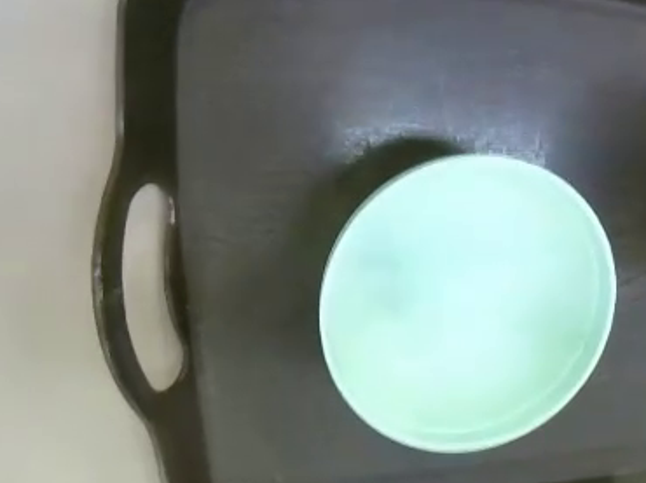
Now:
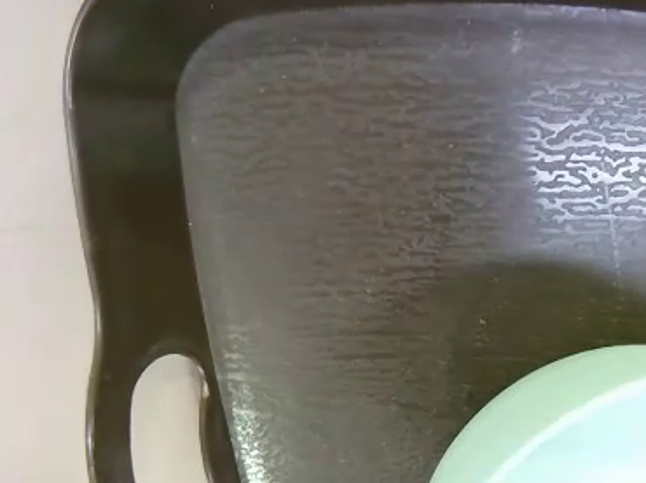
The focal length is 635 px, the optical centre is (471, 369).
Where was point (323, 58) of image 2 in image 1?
[273, 0]
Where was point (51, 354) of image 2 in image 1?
[53, 201]
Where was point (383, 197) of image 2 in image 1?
[303, 85]
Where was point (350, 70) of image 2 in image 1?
[289, 8]
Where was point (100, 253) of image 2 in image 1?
[126, 102]
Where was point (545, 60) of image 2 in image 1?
[405, 5]
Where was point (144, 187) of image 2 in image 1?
[154, 69]
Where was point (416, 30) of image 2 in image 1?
out of view
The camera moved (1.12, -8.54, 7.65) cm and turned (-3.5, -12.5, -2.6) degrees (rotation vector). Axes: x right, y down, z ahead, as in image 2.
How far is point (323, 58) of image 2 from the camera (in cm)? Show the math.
Same point in image 1: (273, 0)
Lens distortion: too large to triangulate
Estimated depth ≈ 13.6 cm
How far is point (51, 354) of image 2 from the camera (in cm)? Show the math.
Same point in image 1: (53, 201)
Lens distortion: too large to triangulate
Estimated depth ≈ 16.6 cm
